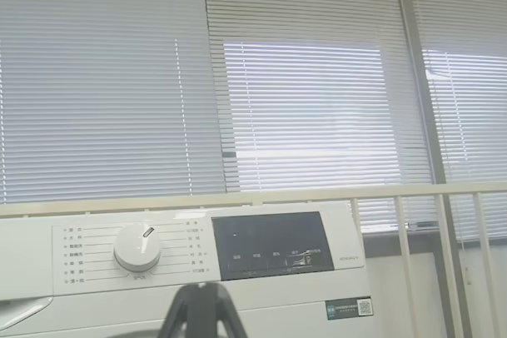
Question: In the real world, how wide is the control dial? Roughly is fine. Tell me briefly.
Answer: Somewhere near 5 cm.

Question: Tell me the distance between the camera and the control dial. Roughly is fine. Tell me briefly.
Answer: 47 cm.

